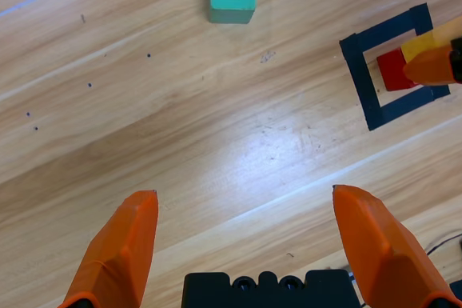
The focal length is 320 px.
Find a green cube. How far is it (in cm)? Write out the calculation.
Pixel: (232, 3)
Edge pixels: (210, 5), (255, 5)
Apparent size = 255 - 210 = 45 px
True size ≈ 4.0 cm
Depth = focal length * true size / apparent size = 320 * 4.0 / 45 = 28.4 cm
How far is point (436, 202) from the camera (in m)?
0.374
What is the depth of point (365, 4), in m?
0.326
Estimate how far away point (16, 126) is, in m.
0.319
